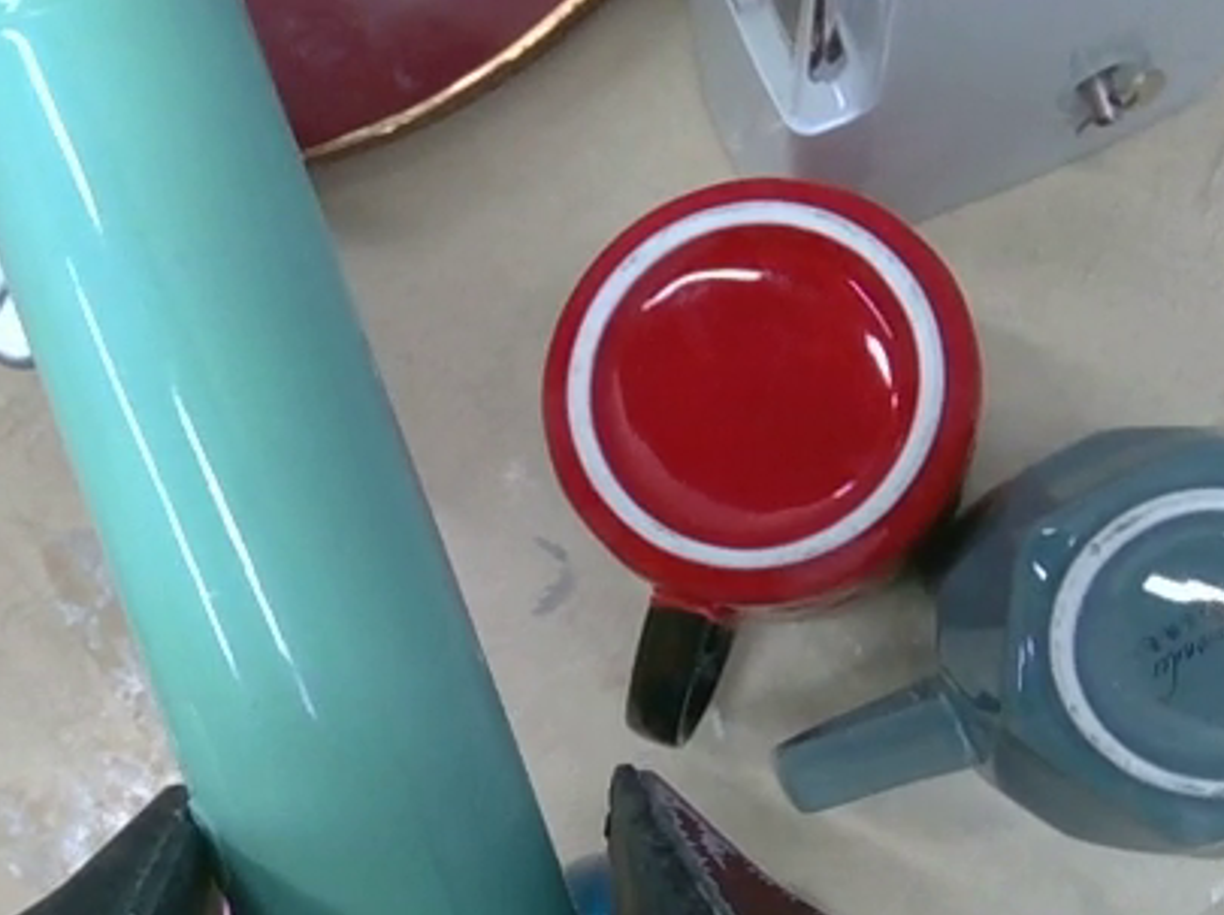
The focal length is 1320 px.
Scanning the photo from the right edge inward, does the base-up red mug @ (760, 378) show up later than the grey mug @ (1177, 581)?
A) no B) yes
B)
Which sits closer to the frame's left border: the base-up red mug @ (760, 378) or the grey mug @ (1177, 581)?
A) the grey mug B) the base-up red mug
B)
